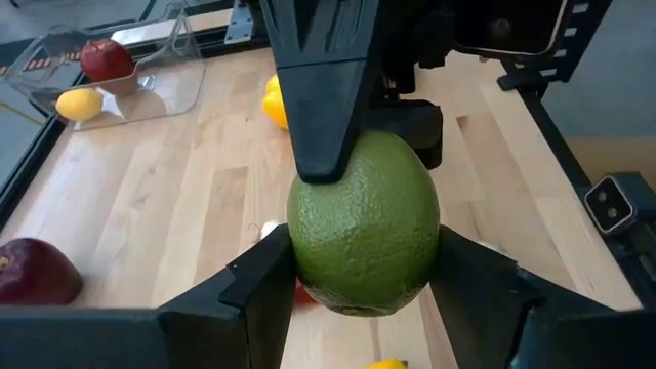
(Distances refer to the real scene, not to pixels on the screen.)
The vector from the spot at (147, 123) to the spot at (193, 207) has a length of 21.5cm.
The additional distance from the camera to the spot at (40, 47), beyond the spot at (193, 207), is 11.9cm.
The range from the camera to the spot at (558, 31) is 13.8cm.
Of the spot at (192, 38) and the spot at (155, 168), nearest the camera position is the spot at (155, 168).
